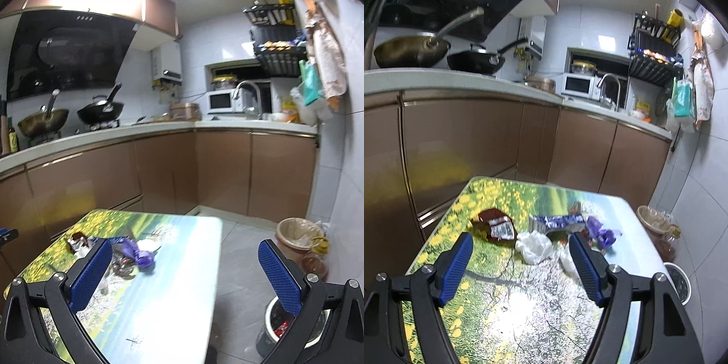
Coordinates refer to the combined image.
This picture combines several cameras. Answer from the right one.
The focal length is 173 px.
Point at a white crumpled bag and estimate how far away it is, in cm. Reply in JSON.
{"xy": [535, 247], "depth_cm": 31.2}
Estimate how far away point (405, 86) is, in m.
0.25
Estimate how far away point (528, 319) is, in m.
0.21
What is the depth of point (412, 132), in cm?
32.4
